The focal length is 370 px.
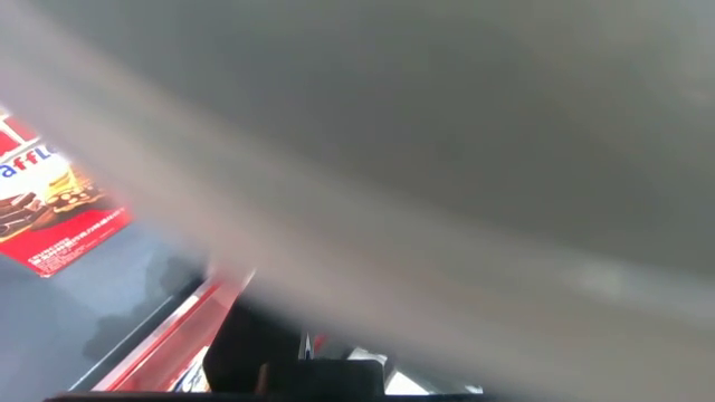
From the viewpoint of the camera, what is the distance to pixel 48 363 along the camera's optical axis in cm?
20.1

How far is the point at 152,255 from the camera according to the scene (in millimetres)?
243

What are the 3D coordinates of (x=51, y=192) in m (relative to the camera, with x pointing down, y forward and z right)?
(-0.006, 0.181, -0.152)

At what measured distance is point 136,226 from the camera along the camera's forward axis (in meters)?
0.249

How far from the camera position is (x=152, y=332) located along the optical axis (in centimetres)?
22.1

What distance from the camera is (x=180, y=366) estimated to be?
222mm

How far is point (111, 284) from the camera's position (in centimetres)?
22.8

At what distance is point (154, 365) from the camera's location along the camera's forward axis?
0.216m

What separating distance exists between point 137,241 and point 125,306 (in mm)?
43

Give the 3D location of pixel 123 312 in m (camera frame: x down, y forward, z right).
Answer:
(0.065, 0.222, -0.142)

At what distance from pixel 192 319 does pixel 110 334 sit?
1.78 inches

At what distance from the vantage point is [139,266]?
0.237 metres

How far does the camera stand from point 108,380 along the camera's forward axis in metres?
0.204

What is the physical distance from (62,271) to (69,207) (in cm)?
5.6

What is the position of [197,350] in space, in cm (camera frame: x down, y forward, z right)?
(9.2, 23.0, -10.1)

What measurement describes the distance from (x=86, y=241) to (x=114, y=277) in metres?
0.028

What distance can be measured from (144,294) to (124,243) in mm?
38

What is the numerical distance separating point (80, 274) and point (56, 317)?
2.7 centimetres
